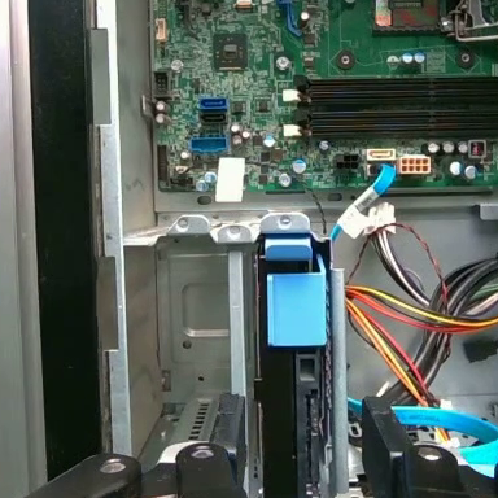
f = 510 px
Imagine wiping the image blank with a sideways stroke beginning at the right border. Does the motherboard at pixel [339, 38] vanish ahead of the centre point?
Yes
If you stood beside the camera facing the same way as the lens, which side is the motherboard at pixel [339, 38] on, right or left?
Right
